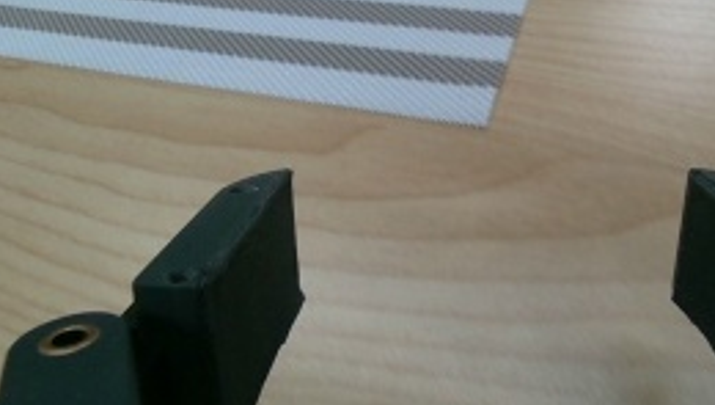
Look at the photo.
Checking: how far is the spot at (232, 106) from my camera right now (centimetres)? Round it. about 19 cm
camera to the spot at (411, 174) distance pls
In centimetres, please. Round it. about 16 cm
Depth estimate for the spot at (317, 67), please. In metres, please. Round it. about 0.19 m
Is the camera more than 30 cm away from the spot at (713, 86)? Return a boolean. false
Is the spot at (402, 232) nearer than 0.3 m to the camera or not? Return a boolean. true
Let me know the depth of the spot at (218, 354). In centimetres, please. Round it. about 7 cm
